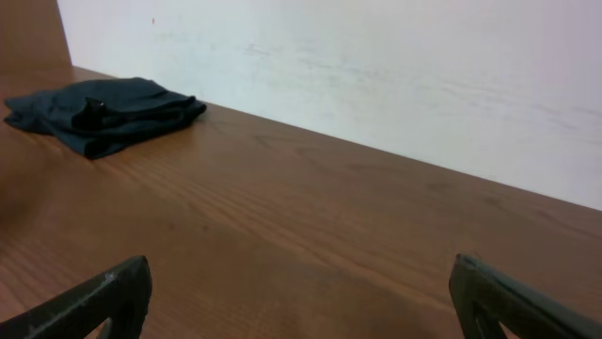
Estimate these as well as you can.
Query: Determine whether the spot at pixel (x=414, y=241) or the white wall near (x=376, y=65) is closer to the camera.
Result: The spot at pixel (x=414, y=241).
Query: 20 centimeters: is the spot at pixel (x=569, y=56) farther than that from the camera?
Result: Yep
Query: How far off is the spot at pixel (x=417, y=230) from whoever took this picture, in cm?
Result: Depth: 40.6 centimeters.
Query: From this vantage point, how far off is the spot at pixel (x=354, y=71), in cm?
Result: Around 57.7 centimeters.
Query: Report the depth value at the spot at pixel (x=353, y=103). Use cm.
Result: 60.2 centimeters, roughly.
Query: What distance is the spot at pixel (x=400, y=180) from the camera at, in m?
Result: It's 0.516 meters away.
